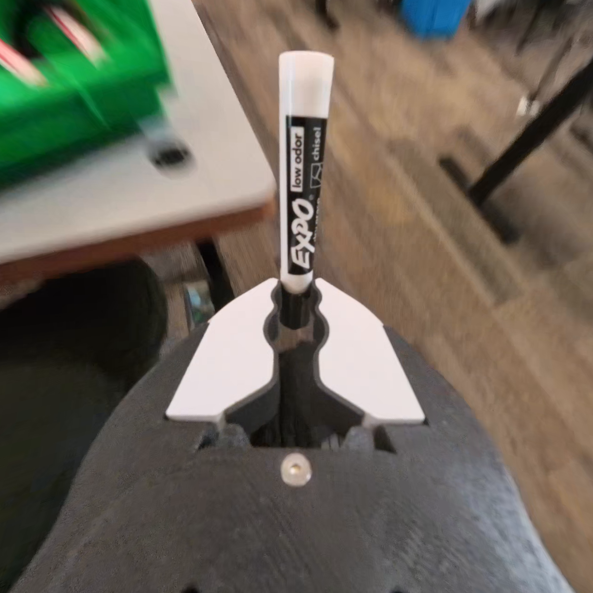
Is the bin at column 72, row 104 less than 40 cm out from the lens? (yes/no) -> yes
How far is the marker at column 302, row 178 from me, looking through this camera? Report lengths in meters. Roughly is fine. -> ~0.10 m
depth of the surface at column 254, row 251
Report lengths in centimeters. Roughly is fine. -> ~101 cm
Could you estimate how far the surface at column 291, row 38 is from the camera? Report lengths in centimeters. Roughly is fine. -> ~166 cm
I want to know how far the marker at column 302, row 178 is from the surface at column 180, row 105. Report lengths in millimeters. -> ~224 mm
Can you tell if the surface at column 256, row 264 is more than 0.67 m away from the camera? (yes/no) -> yes
